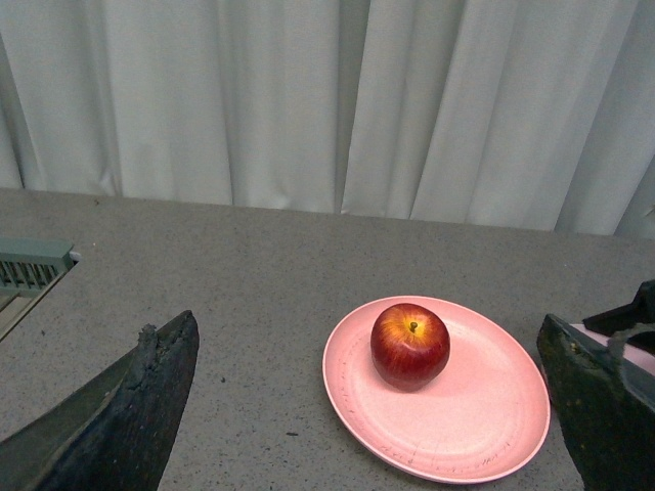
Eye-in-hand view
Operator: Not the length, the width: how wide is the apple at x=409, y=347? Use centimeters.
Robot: ~8.0 centimeters
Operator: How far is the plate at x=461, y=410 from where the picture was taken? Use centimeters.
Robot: ~40.6 centimeters
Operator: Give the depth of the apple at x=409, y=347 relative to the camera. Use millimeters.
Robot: ~385 millimeters
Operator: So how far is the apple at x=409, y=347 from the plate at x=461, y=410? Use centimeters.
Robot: ~9.1 centimeters
